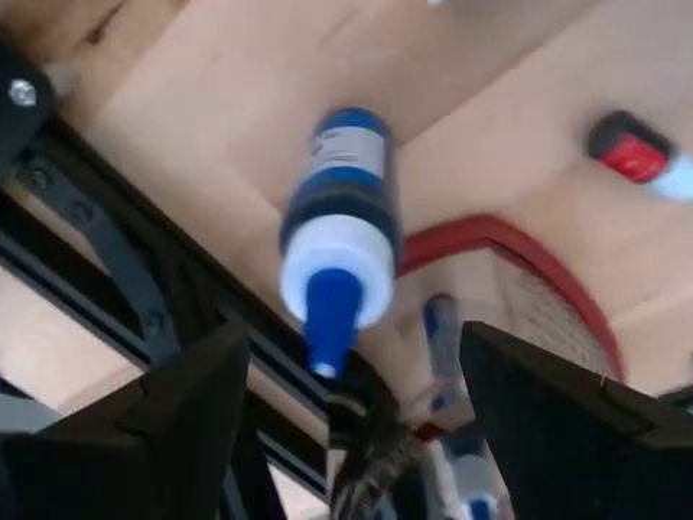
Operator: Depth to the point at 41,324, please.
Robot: 0.260 m.
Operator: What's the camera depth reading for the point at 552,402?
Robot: 0.074 m.
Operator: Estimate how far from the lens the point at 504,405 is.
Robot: 0.088 m.
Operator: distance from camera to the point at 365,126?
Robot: 0.172 m.
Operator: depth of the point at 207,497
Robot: 0.077 m.
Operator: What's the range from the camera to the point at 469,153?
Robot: 0.198 m.
